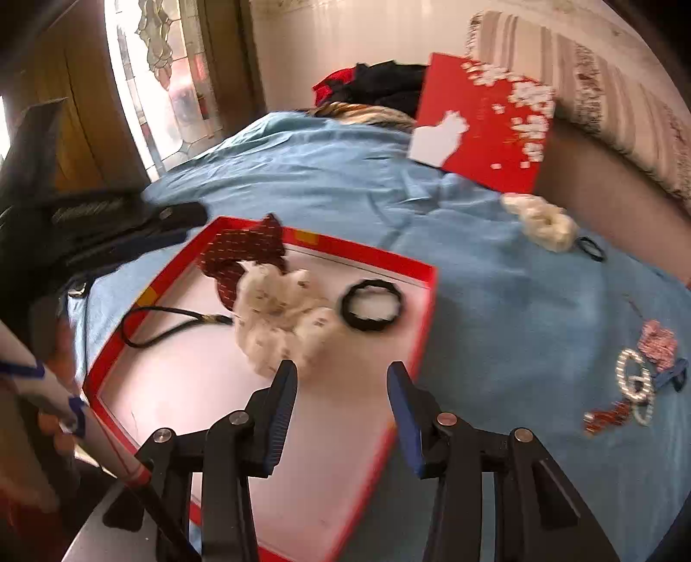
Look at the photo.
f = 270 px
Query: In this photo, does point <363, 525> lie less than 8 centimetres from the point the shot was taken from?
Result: no
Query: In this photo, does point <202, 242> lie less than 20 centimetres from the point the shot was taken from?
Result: no
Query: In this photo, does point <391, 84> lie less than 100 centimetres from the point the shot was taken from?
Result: yes
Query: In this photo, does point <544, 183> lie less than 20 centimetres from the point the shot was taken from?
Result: no
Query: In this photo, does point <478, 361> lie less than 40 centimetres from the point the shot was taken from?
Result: yes
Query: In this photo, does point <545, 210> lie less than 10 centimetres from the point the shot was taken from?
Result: no
